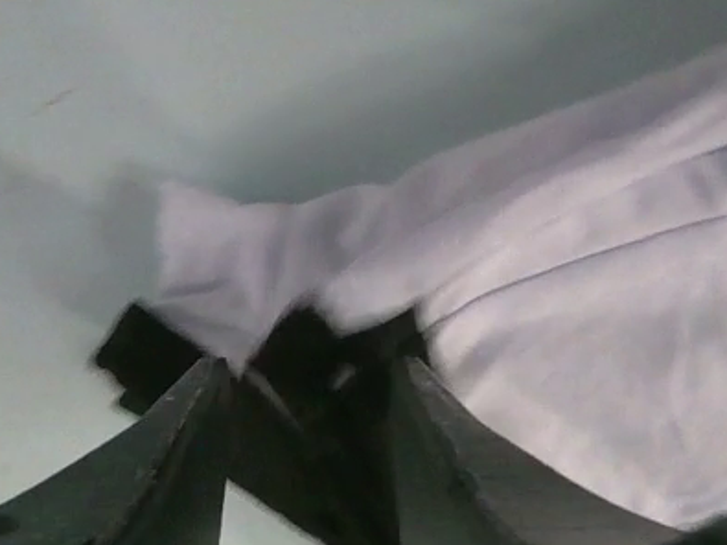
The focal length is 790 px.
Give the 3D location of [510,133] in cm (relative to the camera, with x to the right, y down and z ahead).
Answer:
(2.9, -2.8, 15.9)

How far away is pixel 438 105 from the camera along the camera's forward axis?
0.577ft

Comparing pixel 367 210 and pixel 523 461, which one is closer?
pixel 523 461

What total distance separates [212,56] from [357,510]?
107 millimetres

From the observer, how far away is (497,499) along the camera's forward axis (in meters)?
0.082

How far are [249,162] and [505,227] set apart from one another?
0.213 ft

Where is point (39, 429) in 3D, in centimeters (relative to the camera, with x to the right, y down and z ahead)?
(-8.6, 4.2, 20.5)

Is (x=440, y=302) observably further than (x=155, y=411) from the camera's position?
Yes

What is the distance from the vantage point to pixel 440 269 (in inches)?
5.90

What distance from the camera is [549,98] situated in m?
0.173

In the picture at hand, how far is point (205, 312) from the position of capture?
0.174 m

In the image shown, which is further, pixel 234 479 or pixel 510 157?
pixel 234 479

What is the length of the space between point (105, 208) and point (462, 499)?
135 mm

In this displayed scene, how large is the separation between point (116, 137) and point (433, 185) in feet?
0.256

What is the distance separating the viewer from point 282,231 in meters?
0.167

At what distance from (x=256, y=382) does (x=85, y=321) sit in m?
0.057

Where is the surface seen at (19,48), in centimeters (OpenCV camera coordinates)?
(-8.1, -5.3, 18.1)

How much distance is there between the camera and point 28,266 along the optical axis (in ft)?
0.637

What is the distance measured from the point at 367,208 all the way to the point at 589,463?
6.9cm

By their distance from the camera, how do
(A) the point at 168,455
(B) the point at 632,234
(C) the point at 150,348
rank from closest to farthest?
1. (A) the point at 168,455
2. (B) the point at 632,234
3. (C) the point at 150,348

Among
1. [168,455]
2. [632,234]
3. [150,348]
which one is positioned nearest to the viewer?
[168,455]

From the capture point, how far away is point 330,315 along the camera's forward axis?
0.512 ft

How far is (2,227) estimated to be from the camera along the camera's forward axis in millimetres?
192
